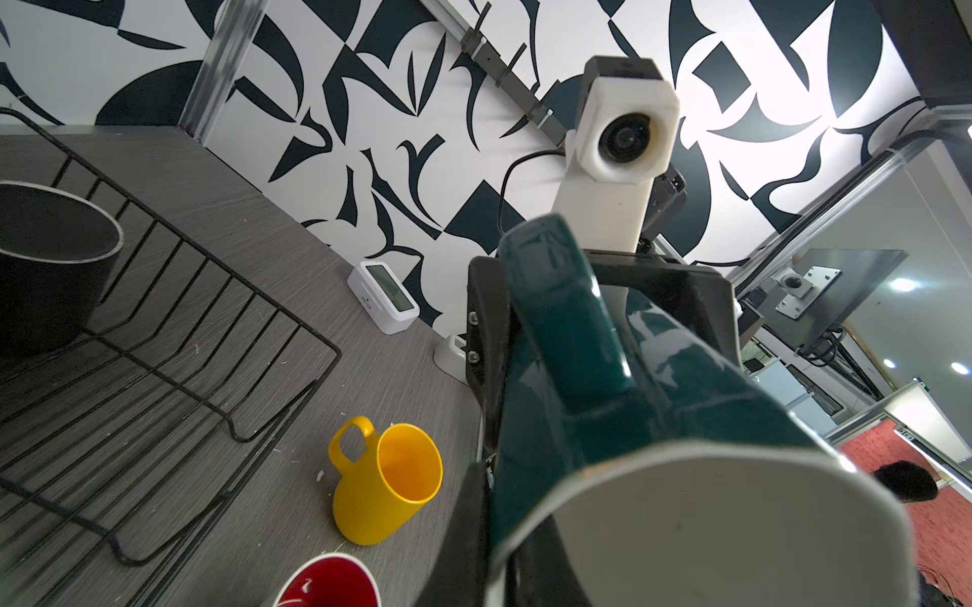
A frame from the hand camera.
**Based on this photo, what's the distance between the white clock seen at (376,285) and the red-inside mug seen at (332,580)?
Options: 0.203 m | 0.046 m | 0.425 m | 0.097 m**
0.425 m

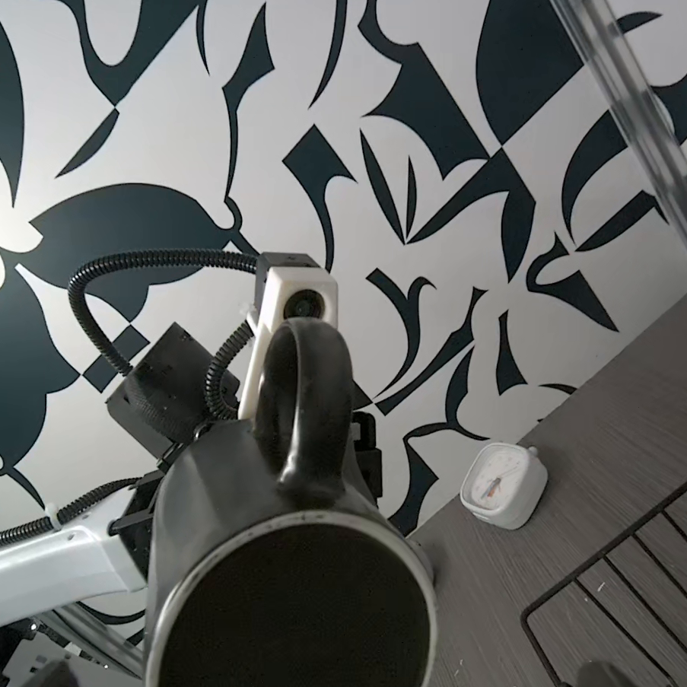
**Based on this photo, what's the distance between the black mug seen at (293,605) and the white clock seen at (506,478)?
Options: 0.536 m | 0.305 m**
0.536 m

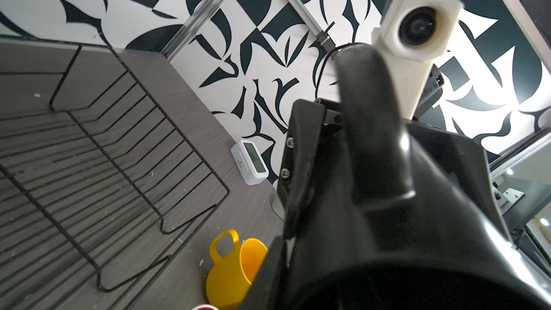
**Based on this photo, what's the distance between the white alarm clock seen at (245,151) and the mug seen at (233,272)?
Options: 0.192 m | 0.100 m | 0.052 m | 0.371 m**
0.371 m

